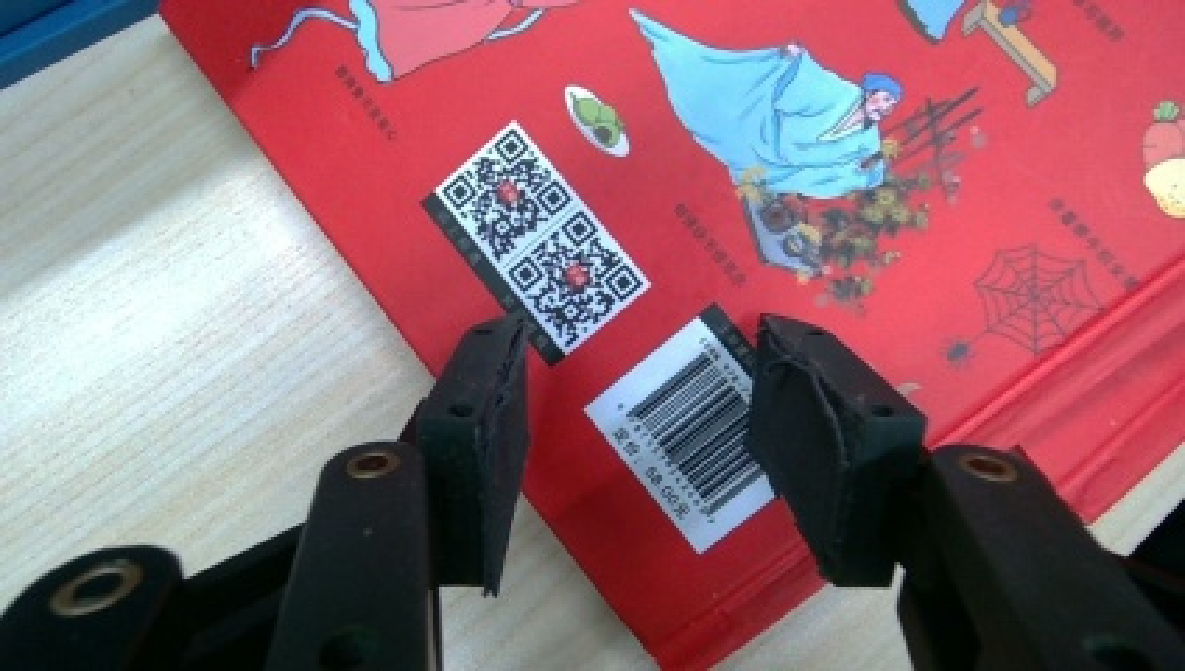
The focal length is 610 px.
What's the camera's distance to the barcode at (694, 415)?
9.6 centimetres
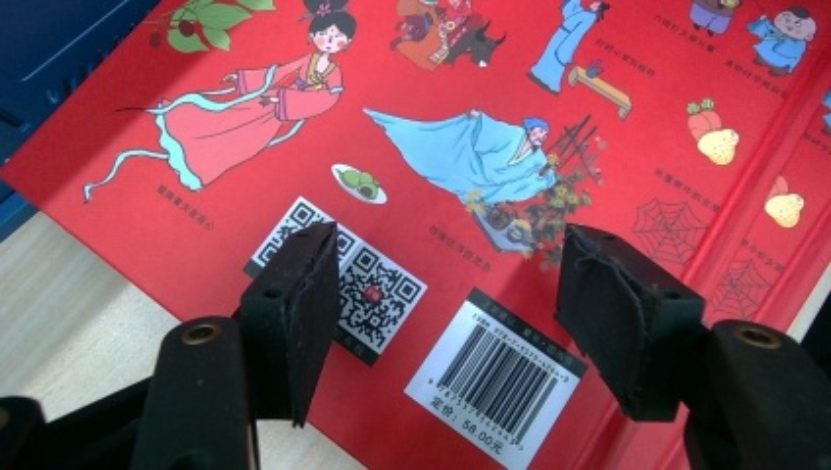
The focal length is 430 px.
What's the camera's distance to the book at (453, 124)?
11.7 centimetres
